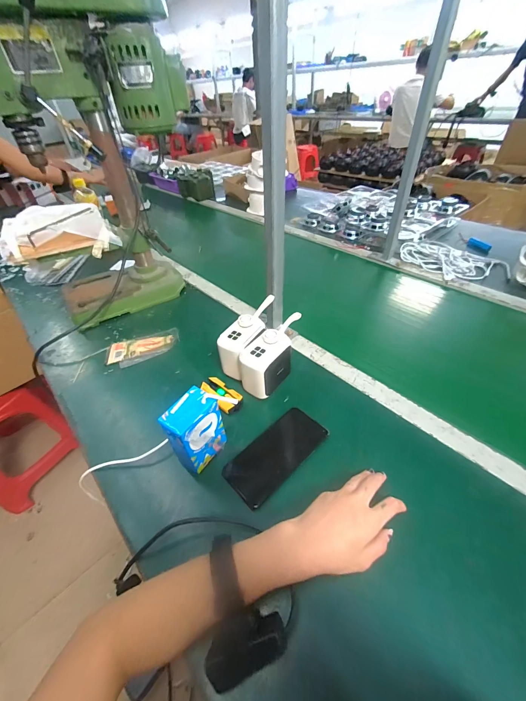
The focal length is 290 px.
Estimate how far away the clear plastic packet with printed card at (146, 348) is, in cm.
59.7
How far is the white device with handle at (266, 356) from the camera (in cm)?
49.2
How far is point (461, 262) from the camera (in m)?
0.768
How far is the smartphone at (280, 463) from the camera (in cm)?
41.4
